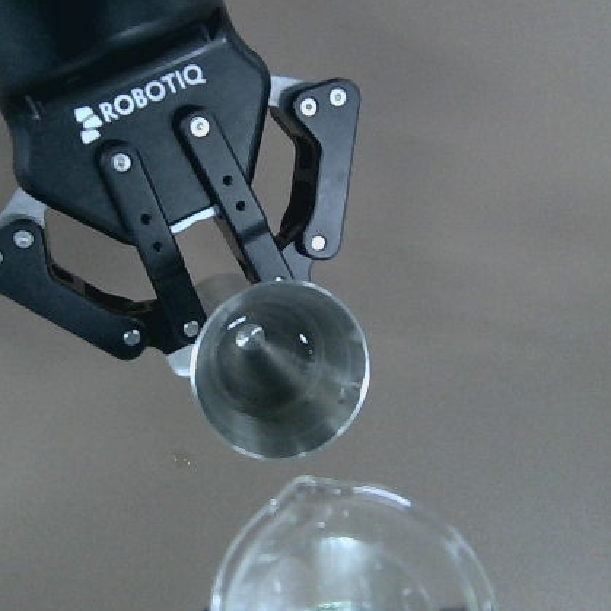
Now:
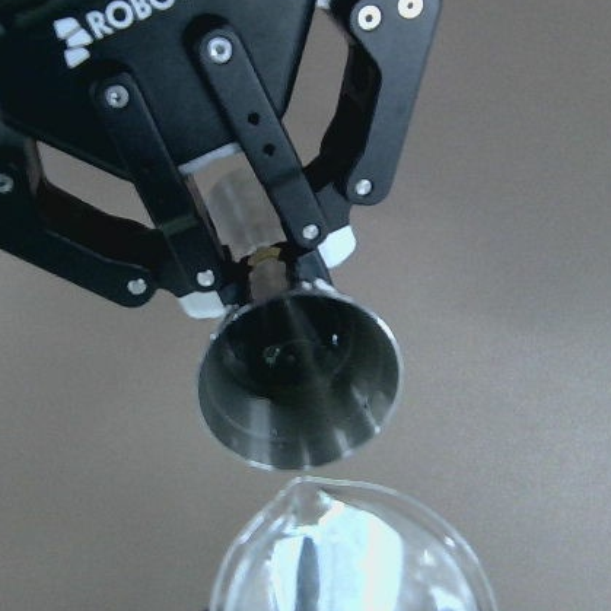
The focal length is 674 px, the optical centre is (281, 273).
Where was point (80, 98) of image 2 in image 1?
[93, 167]
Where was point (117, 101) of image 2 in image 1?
[121, 166]
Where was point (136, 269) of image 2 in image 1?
[131, 321]
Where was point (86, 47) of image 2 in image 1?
[98, 129]
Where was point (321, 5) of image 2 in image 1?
[273, 104]
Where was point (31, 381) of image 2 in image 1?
[3, 544]
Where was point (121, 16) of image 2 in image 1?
[125, 106]
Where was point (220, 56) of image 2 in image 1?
[200, 131]
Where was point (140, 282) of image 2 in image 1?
[135, 333]
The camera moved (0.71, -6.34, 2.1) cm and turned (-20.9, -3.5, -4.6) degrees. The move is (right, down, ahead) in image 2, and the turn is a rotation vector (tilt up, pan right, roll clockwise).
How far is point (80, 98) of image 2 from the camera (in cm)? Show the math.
Match in image 1: (93, 167)
Lens distortion: small
Without the rotation = (93, 167) rotated by (20.9, 3.5, 4.6) degrees = (135, -125)
Parallax in y = -125 - 98 = -223 px
Pixels from centre = -125 - 273 = -398 px
Depth = (focal length * move down - pixels from centre * move ahead) / parallax = (674 * (-6.34) - (-398) * 2.1) / (-223) = (-4273.16 - (-835.8)) / (-223) = -3437.36 / (-223) = 15.4 cm
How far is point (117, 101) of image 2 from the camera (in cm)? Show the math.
Match in image 1: (121, 166)
Lens distortion: small
Without the rotation = (121, 166) rotated by (20.9, 3.5, 4.6) degrees = (166, -125)
Parallax in y = -125 - 101 = -226 px
Pixels from centre = -125 - 273 = -398 px
Depth = (focal length * move down - pixels from centre * move ahead) / parallax = (674 * (-6.34) - (-398) * 2.1) / (-226) = (-4273.16 - (-835.8)) / (-226) = -3437.36 / (-226) = 15.2 cm
